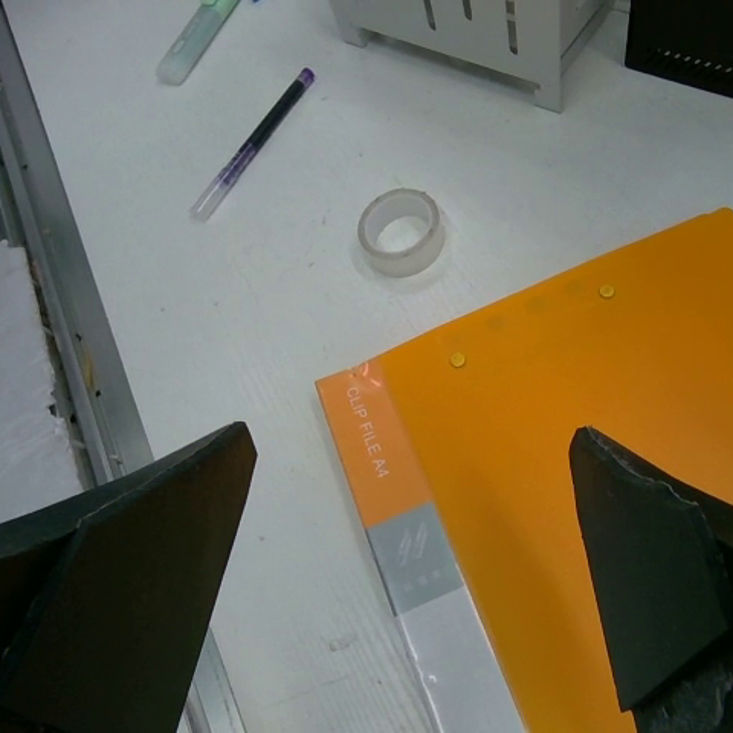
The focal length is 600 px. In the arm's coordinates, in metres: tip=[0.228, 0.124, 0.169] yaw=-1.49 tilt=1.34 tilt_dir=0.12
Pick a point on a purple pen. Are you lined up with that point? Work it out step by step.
Purple pen: pixel (255, 142)
Going straight down, the gripper lands at: (474, 544)
Gap right in the picture ≈ -0.150 m
Gap up in the picture ≈ 0.282 m
Picture right, in the arm's axes = (cos(yaw), sin(yaw)) = (cos(-1.49), sin(-1.49)) = (0.081, -0.997)
Picture up, in the arm's axes = (-sin(yaw), cos(yaw)) = (0.997, 0.081)
Move = gap right × picture right + gap up × picture up = -0.150 × (0.081, -0.997) + 0.282 × (0.997, 0.081) = (0.269, 0.172) m
Goal = tip + move = (0.228, 0.124) + (0.269, 0.172) = (0.497, 0.296) m
Distance to move = √(0.269² + 0.172²) = 0.319 m
Lined up (within 0.02 m)? 0.319 ≥ 0.02, so no
